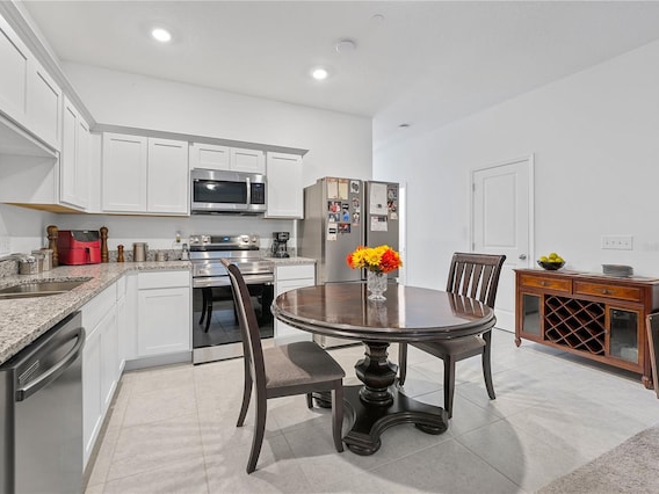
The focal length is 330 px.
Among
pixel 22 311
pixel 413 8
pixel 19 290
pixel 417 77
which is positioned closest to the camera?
pixel 22 311

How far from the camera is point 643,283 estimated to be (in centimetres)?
266

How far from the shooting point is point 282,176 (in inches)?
144

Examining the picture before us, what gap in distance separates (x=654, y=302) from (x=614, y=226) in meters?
0.84

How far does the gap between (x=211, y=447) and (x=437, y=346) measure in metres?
1.44

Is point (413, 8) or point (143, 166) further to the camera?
point (143, 166)

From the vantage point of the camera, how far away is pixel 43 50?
1.75 m

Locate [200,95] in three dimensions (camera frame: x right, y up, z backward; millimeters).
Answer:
(-1422, 1657, -3560)

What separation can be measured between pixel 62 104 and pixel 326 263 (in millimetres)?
2480

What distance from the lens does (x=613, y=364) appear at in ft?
9.32

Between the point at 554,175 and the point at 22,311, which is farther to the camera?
the point at 554,175

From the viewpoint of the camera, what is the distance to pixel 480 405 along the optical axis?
7.57 feet

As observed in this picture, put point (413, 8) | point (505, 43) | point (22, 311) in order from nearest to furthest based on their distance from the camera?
point (22, 311) < point (413, 8) < point (505, 43)

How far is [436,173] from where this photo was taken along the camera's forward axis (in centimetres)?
520

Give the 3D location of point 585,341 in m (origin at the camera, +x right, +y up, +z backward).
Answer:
(2.23, -0.83, -3.03)

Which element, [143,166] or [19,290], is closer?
[19,290]

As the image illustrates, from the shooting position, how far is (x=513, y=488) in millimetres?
1562

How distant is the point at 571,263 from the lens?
141 inches

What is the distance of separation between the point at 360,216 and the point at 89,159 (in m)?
2.62

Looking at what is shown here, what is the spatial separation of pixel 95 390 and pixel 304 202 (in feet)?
9.06

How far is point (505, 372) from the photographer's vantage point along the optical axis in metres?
2.88

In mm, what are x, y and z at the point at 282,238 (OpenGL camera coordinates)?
(-546, 101, -3768)

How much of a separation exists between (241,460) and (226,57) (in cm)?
317
